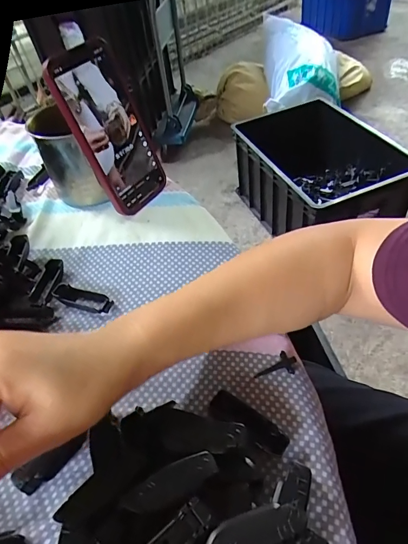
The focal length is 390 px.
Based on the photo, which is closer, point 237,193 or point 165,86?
point 237,193

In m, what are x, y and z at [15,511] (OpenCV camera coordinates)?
(-0.117, 0.149, 0.244)

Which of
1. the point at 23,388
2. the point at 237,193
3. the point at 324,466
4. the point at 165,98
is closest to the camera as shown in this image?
the point at 23,388

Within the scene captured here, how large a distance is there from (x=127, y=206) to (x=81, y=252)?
7.2cm

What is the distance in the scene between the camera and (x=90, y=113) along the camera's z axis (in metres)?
0.379

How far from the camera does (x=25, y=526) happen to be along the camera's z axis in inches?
9.30

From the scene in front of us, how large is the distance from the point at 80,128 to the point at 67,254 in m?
0.124

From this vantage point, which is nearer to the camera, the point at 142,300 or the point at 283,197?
the point at 142,300

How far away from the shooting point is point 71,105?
367 millimetres

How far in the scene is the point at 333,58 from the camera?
214.4 centimetres

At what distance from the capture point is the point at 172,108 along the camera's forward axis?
82.01 inches

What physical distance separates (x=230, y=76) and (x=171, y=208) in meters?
2.038

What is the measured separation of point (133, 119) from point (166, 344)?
280 mm

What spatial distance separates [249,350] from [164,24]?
2.245 m

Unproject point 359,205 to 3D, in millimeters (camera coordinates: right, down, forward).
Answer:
(494, -211, 1243)

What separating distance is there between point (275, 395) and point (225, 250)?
153 millimetres

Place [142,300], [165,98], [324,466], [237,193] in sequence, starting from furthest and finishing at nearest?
[165,98], [237,193], [142,300], [324,466]

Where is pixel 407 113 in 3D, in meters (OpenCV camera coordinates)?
(1.130, -0.883, 2.176)

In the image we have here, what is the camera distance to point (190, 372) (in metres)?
0.295

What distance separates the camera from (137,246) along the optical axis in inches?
15.64

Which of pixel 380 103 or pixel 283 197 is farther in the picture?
pixel 380 103

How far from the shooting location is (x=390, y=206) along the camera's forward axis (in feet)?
4.321

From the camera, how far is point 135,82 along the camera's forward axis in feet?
5.877
